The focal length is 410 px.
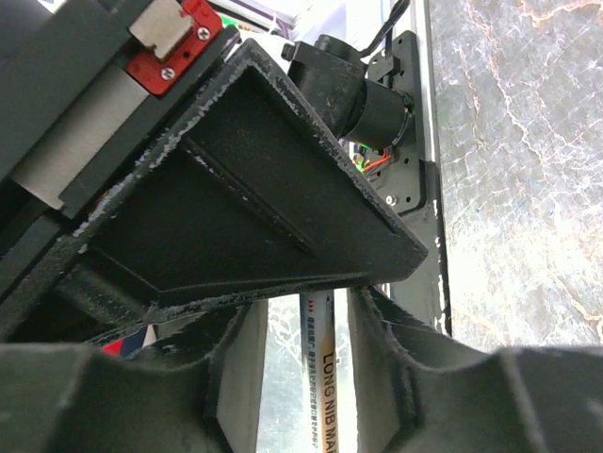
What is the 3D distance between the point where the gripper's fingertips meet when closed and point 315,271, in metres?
0.040

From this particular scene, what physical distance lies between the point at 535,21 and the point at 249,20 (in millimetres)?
459

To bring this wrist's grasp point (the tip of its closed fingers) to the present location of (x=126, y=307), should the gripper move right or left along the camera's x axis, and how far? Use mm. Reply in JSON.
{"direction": "left", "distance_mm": 41}

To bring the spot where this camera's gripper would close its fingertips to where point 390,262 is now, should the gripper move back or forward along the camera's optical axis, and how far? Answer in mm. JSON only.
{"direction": "back", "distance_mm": 32}

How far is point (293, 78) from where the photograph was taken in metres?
0.334

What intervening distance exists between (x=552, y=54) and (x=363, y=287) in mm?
287

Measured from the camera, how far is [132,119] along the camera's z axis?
0.079 m

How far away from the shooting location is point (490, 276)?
1.020 ft

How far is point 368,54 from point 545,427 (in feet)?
1.635

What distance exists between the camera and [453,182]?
1.170 feet

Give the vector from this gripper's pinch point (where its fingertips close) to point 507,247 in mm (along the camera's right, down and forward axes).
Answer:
(153, -1, 153)

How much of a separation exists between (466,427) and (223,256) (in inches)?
2.93

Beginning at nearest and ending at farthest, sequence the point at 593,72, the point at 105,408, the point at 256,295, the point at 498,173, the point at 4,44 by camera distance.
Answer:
the point at 105,408 → the point at 4,44 → the point at 256,295 → the point at 593,72 → the point at 498,173

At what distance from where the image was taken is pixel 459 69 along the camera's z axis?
371mm

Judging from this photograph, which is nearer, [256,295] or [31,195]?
[31,195]

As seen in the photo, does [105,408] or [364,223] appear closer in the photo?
[105,408]

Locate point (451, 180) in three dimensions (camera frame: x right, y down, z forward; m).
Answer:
(0.134, -0.041, 0.358)

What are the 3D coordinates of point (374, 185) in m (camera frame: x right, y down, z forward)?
(0.078, -0.044, 0.434)

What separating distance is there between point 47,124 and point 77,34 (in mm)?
16

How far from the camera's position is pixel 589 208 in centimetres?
25.8

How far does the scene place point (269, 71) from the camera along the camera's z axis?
0.083 m

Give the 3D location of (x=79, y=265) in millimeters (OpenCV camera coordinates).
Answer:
(-46, 8, 85)

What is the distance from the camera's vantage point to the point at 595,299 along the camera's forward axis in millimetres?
246

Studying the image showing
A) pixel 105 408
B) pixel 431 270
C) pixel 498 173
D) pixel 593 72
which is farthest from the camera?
pixel 431 270

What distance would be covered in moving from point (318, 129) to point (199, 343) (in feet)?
0.171

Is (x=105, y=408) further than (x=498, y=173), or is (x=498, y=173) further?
(x=498, y=173)

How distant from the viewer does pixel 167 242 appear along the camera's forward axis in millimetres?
94
